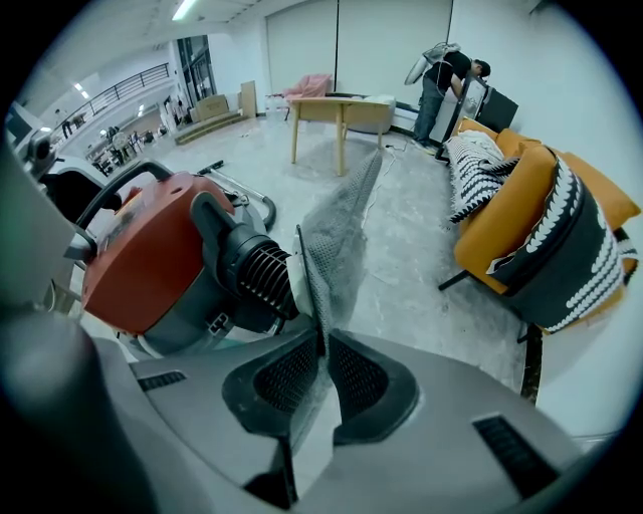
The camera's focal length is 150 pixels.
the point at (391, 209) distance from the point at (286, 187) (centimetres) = 61.3
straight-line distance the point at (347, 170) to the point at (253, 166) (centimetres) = 74.3
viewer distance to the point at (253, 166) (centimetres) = 106.0
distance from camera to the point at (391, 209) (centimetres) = 74.9
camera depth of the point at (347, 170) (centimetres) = 98.2
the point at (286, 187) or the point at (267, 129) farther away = point at (267, 129)
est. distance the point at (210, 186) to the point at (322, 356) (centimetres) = 19.7
